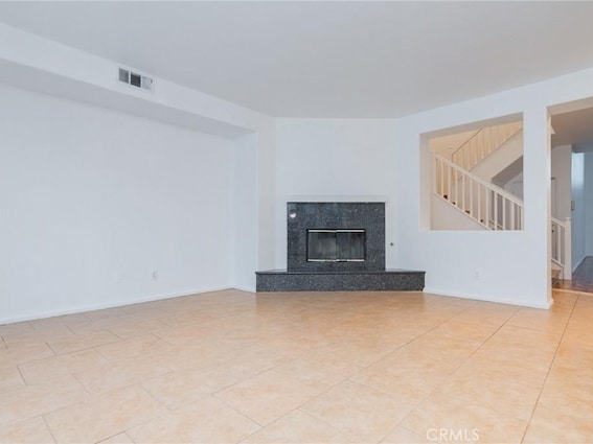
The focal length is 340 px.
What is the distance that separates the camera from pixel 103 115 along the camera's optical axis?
405cm

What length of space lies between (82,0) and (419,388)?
356 cm

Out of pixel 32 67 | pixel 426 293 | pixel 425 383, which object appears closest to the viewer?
pixel 425 383

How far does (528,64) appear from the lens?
11.4 ft

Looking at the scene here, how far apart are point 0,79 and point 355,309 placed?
4.28 meters

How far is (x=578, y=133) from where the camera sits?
6156mm

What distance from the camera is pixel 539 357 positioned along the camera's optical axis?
95.3 inches

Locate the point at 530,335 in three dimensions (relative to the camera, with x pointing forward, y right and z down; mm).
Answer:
(2910, 2044, 994)

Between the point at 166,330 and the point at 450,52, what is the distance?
3.79m

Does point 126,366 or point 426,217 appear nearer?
point 126,366

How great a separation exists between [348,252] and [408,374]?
3.20 metres

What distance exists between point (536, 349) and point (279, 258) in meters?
3.50

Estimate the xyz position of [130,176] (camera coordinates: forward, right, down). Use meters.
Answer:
(4.31, -2.11, -0.58)

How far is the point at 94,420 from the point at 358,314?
256cm

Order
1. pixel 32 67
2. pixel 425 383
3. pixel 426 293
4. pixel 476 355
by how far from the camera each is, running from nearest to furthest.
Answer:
pixel 425 383 → pixel 476 355 → pixel 32 67 → pixel 426 293

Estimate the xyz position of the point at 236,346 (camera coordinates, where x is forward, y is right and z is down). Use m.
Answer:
(2.72, -0.48, 1.00)

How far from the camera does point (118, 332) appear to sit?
122 inches

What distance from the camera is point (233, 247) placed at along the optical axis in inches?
213

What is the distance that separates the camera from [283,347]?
106 inches

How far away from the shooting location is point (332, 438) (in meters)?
1.53

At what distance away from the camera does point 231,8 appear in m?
2.61

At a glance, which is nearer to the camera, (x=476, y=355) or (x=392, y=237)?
(x=476, y=355)

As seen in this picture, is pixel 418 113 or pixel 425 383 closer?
pixel 425 383
